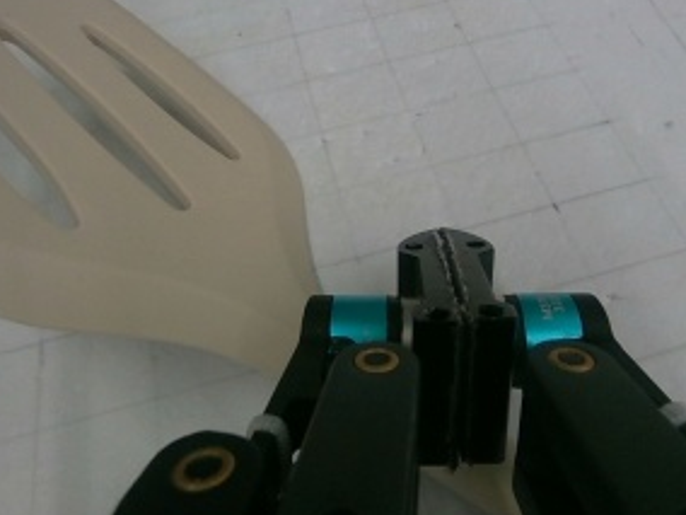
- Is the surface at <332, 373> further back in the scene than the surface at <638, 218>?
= No.
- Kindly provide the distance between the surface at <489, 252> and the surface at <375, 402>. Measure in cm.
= 3.9
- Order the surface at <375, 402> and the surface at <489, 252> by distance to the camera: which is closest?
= surface at <375, 402>
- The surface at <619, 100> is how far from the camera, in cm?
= 12.6
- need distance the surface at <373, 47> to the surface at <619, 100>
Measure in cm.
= 6.7
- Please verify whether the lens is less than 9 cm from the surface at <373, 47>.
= No.
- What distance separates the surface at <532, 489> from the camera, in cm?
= 6.9
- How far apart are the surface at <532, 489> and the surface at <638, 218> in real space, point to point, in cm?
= 6.9
